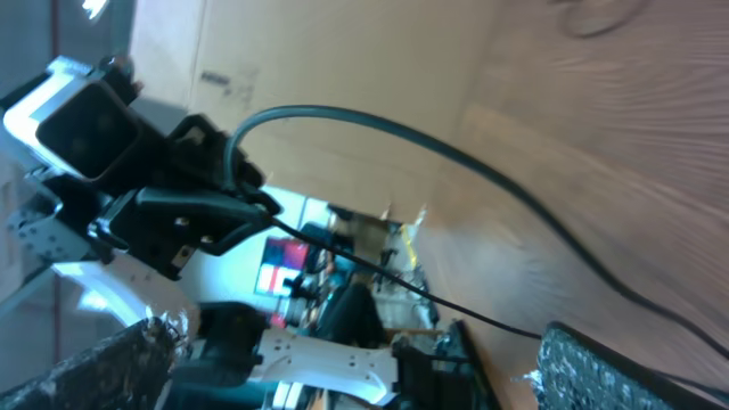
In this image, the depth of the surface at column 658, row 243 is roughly 38 centimeters.
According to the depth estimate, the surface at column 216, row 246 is 26 centimeters from the camera.
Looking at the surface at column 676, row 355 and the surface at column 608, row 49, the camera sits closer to the surface at column 676, row 355.
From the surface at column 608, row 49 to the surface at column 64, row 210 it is 67 centimeters.
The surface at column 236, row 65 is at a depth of 89 centimeters.
